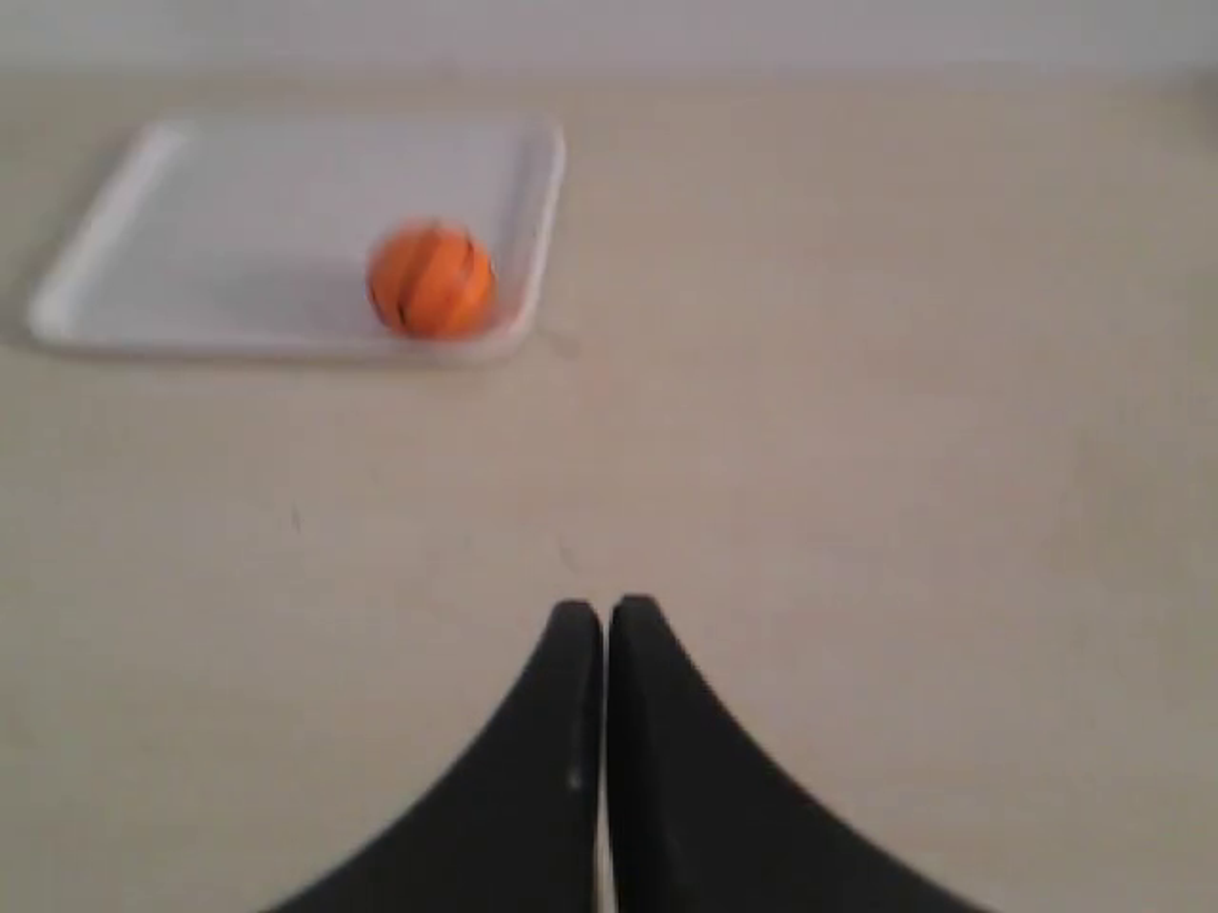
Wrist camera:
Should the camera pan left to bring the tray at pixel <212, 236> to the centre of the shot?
yes
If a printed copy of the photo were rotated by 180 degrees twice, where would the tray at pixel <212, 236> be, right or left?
left
